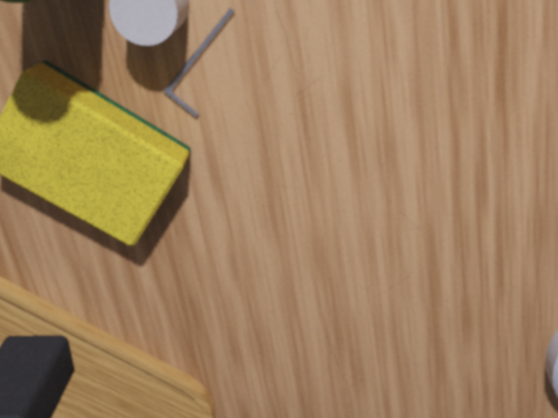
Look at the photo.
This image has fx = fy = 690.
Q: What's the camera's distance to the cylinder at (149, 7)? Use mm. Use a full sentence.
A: Measured from the camera, the cylinder at (149, 7) is 351 mm away.
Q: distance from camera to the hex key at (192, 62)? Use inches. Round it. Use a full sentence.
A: The depth of the hex key at (192, 62) is 16 in.
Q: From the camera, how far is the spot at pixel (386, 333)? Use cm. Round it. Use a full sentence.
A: The spot at pixel (386, 333) is at a depth of 47 cm.
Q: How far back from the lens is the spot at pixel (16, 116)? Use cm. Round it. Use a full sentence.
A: The spot at pixel (16, 116) lies at roughly 38 cm from the camera.
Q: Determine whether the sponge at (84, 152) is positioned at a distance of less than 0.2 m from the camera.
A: No
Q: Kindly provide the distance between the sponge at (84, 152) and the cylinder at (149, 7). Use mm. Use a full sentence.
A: The estimated distance from the cylinder at (149, 7) to the sponge at (84, 152) is 91 mm.
